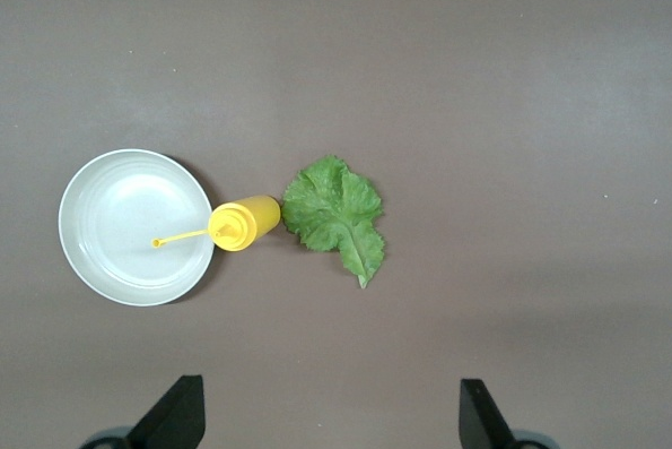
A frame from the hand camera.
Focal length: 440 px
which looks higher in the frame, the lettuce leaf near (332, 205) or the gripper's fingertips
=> the lettuce leaf near (332, 205)
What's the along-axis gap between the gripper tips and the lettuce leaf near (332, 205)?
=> 394 millimeters
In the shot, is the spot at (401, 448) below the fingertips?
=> yes
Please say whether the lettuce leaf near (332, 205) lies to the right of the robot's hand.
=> no
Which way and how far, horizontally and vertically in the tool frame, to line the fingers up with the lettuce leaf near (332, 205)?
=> 25 millimeters left, 45 millimeters up
